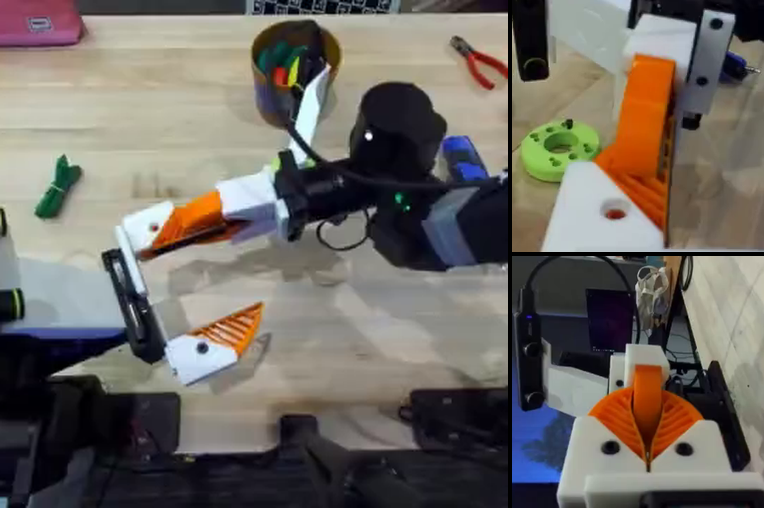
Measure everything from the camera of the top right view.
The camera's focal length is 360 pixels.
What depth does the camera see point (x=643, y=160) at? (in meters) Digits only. 0.147
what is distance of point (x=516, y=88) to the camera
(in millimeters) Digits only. 543
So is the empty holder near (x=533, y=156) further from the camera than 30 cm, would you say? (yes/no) yes
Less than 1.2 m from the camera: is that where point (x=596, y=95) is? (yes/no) yes
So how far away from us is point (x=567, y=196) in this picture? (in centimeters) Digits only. 15.2
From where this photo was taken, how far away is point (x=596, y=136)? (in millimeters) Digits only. 422
